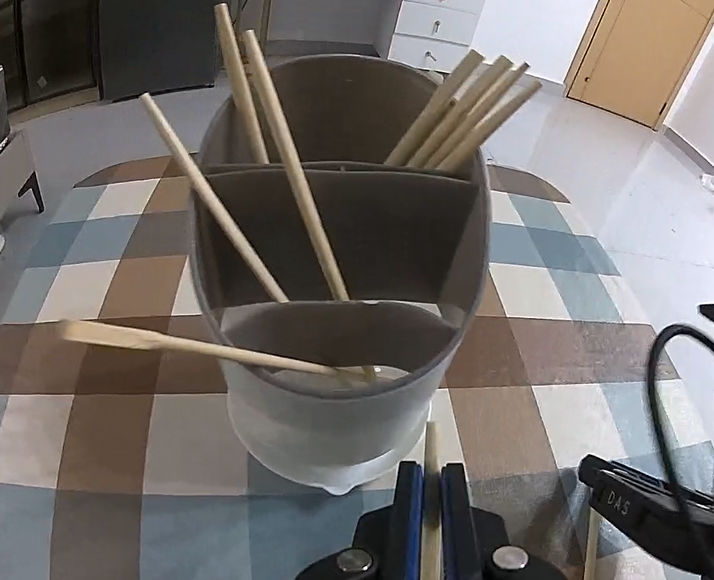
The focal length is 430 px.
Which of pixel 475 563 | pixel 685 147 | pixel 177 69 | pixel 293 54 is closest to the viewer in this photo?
pixel 475 563

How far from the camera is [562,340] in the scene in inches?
12.20

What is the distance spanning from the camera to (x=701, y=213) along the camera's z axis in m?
1.521

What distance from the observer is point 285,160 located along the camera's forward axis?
0.482 ft

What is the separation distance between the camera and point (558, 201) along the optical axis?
470 millimetres

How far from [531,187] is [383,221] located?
0.381 meters

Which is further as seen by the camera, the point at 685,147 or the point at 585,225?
the point at 685,147

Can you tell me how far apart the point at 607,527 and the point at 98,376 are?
346 mm

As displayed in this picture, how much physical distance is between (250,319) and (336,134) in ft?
0.284

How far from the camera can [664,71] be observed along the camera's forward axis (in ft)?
6.845

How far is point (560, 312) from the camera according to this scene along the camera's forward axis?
0.332m

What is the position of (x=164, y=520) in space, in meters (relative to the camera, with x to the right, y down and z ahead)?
(-0.109, 0.115, 0.189)

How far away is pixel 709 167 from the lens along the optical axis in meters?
2.043

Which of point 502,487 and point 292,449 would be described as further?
point 502,487

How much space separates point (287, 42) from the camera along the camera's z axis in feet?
6.315

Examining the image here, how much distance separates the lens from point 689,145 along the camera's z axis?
2.211 meters

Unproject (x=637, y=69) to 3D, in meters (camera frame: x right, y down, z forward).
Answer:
(1.709, -1.574, 2.105)

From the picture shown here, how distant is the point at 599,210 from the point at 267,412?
4.537 feet

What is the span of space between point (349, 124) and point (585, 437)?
243mm

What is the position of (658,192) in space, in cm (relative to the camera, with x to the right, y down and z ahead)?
(127.4, -49.7, 151.1)

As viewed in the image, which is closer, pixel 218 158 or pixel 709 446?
pixel 218 158

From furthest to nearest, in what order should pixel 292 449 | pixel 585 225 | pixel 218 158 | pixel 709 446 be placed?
pixel 585 225 → pixel 709 446 → pixel 292 449 → pixel 218 158

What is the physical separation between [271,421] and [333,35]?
225.1 cm
